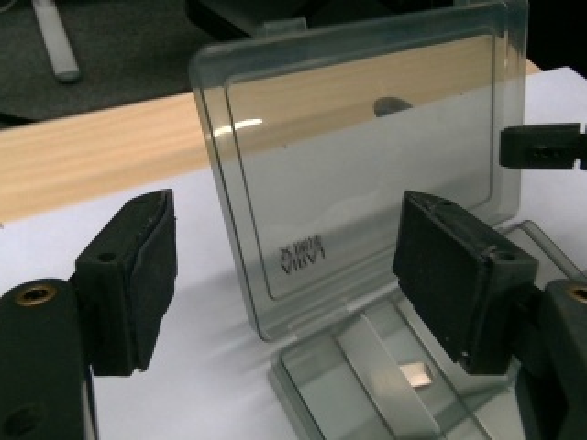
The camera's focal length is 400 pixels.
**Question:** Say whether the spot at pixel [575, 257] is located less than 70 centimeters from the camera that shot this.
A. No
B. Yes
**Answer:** B

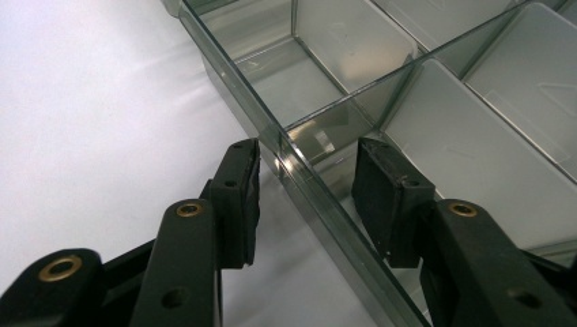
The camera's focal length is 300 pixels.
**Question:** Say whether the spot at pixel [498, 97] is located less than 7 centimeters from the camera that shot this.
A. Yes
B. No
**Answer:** B

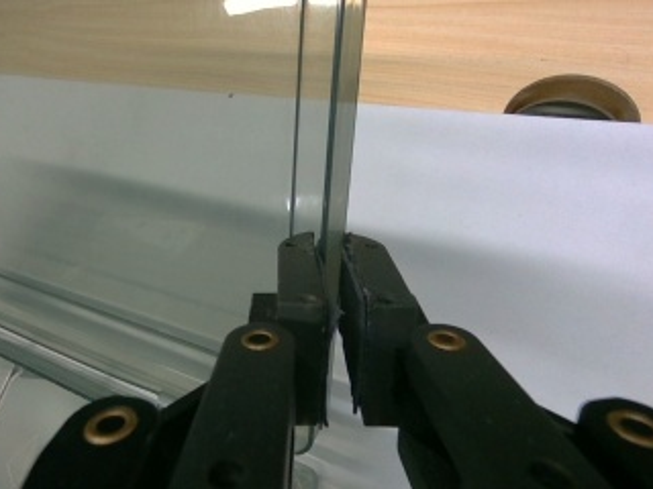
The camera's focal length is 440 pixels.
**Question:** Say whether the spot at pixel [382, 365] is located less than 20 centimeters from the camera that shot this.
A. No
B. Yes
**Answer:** B

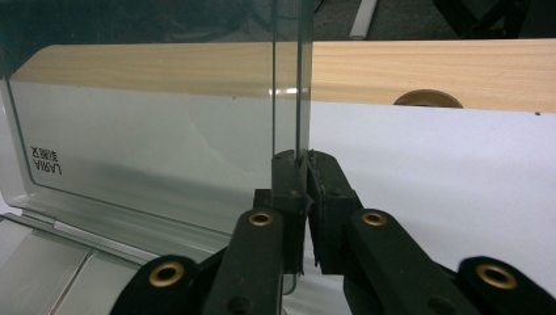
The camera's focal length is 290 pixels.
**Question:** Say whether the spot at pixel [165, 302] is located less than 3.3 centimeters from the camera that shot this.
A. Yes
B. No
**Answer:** B

